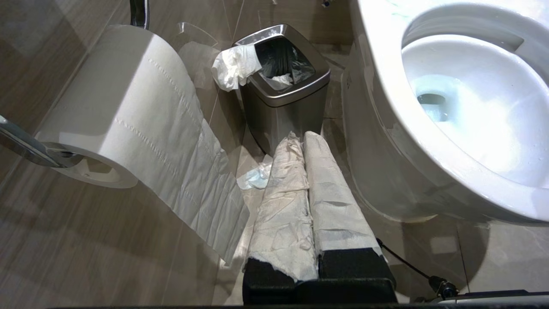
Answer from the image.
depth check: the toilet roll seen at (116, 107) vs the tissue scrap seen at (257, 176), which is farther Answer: The tissue scrap
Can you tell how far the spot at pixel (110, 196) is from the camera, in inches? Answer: Roughly 12.4 in
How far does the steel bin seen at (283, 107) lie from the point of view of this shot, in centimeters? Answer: Roughly 64.3 cm
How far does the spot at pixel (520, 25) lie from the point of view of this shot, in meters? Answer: Roughly 0.519 m
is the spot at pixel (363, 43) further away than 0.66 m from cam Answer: No
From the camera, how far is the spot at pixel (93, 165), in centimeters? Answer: Roughly 19.0 cm
